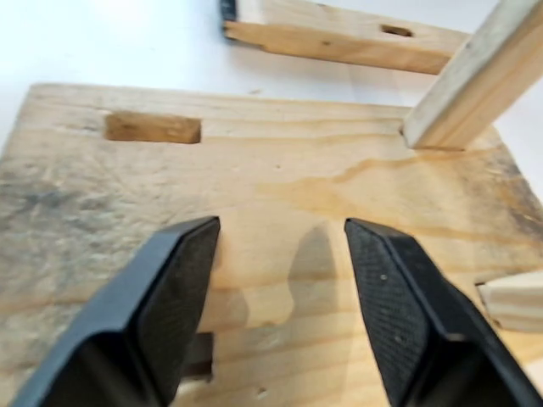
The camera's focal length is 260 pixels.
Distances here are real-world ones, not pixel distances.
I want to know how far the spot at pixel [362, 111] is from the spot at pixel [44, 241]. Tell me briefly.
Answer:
Just about 6.2 inches.
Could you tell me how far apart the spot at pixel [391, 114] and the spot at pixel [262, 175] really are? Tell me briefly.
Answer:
Close to 3.6 inches.
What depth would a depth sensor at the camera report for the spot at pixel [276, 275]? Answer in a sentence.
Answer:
The camera is 4.0 inches from the spot at pixel [276, 275].
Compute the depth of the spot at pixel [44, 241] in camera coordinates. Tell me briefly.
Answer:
Close to 3.5 inches.
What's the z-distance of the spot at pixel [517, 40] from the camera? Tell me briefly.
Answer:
Roughly 3.7 inches.
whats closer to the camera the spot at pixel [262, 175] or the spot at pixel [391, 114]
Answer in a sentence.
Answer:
The spot at pixel [262, 175] is closer.
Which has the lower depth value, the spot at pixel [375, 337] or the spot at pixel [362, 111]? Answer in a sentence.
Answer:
The closer one is the spot at pixel [375, 337].
